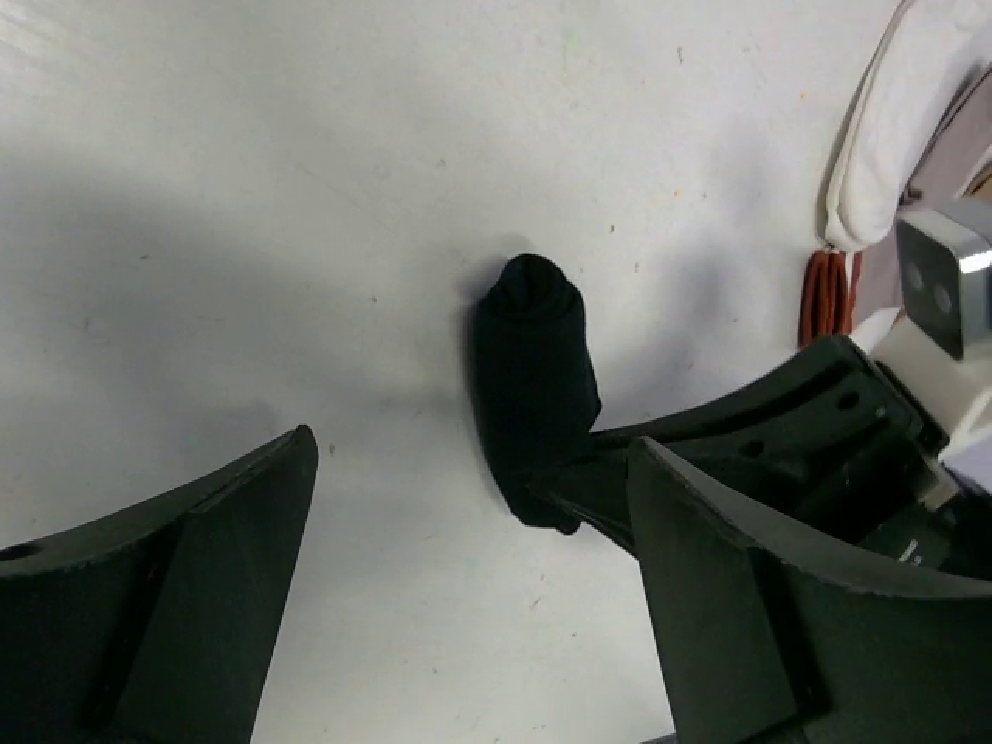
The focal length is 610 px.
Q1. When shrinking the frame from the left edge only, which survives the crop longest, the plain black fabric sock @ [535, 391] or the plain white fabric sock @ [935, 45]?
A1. the plain white fabric sock

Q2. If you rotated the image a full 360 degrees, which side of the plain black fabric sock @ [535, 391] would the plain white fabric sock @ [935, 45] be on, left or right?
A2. right

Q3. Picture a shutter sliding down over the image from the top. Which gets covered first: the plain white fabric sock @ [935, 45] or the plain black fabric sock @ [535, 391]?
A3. the plain white fabric sock

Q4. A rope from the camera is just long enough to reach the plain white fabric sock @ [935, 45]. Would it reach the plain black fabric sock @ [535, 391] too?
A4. yes

